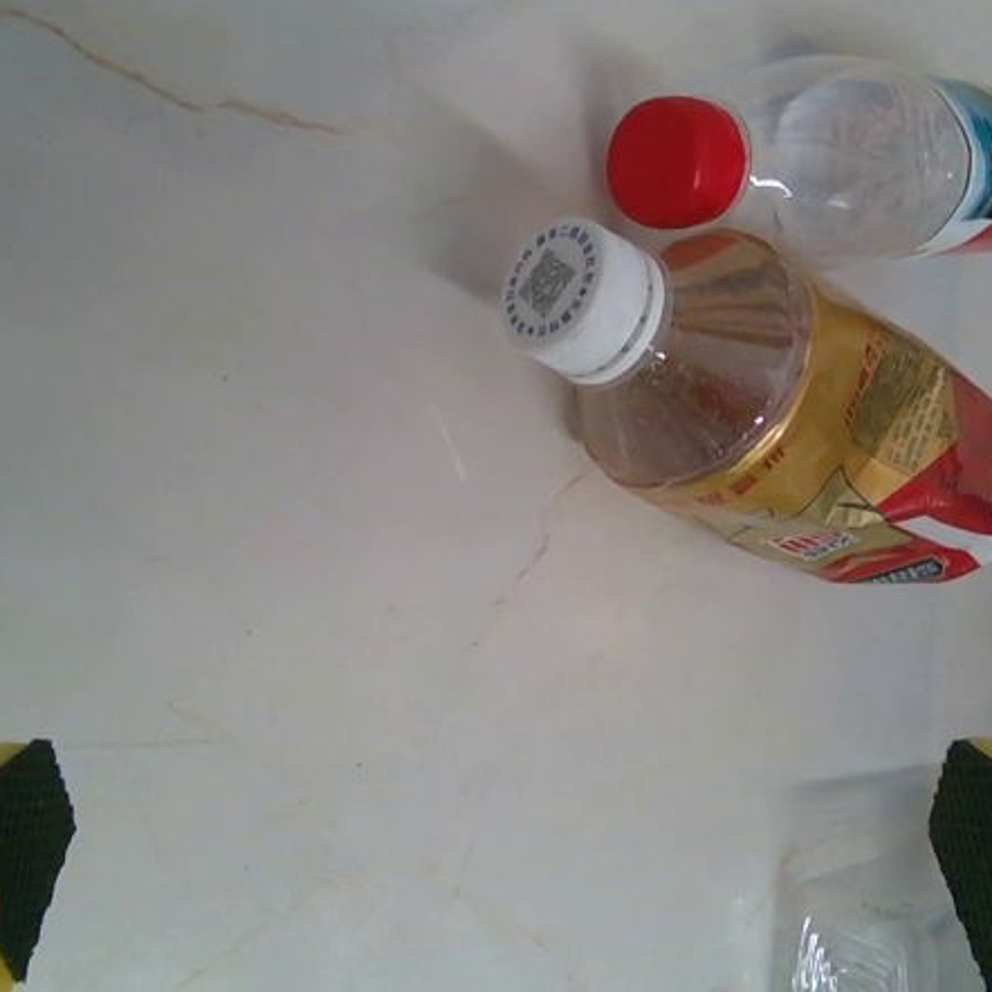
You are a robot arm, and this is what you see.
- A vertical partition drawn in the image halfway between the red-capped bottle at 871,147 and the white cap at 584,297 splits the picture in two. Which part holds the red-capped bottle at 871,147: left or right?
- Right.
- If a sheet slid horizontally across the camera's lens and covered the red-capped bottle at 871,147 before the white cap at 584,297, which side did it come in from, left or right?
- Right.
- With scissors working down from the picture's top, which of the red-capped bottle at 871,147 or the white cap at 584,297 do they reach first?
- The red-capped bottle.
